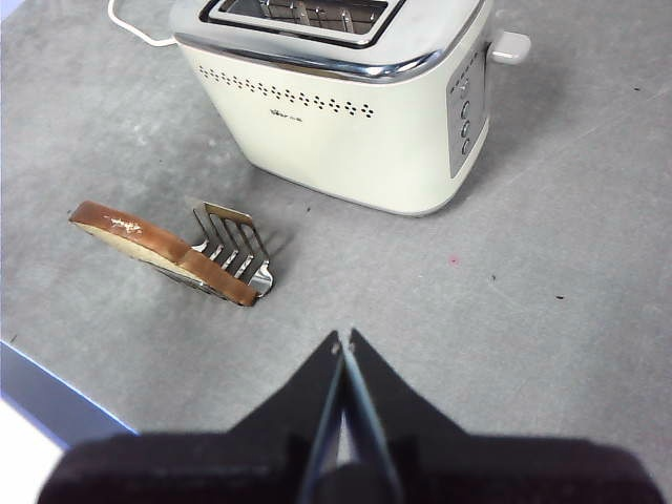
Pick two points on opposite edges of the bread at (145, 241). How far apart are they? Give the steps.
Real size ≈ 16.2 cm
Opposite edges: (78, 208), (255, 297)
Size in pixels = sqrt((255 - 78)^2 + (297 - 208)^2) = 198 px
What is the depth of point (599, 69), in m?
0.496
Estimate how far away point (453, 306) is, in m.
0.402
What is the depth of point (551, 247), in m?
0.409
